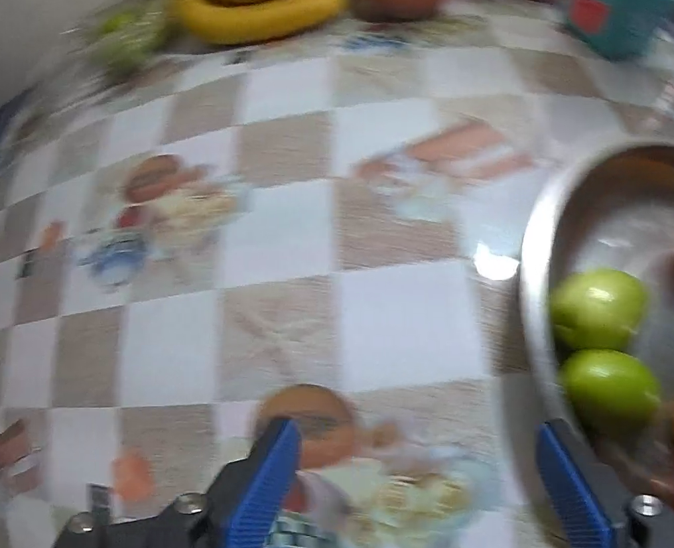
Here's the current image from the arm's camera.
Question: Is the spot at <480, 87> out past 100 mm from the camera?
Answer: yes

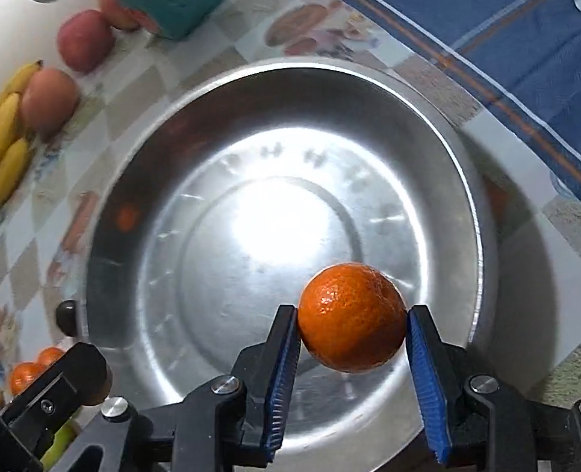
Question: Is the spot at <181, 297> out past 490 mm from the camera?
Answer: no

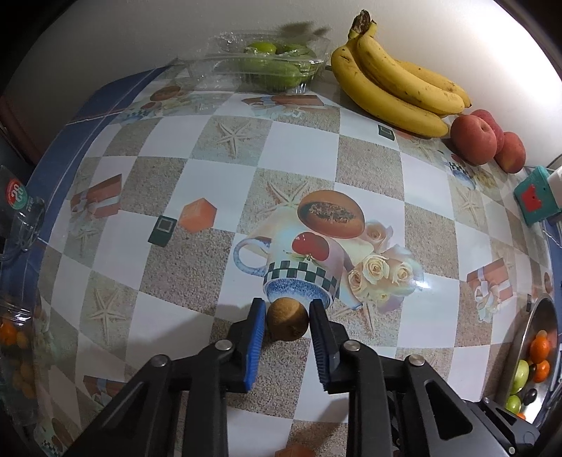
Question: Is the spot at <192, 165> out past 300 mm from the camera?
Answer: no

